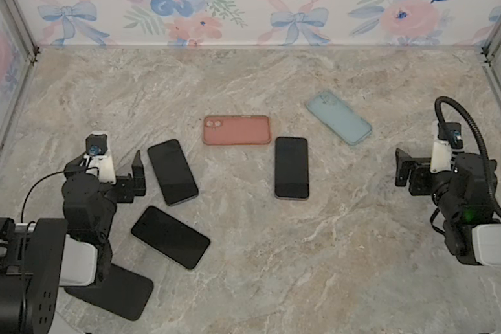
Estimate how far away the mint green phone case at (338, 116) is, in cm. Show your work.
Edge pixels: (310, 95), (366, 138)
Real size ≈ 15.9 cm
Size in the image = √((366 - 310)² + (138 - 95)²) = 71 px
Focal length ≈ 480 px
Depth = focal length · real size / size in the image = 480 · 15.9 / 71 = 107.5 cm
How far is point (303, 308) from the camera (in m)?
0.843
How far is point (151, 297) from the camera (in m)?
0.853
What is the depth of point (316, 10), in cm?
118.9
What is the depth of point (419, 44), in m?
1.275
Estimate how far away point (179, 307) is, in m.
0.843
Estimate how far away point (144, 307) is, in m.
0.842
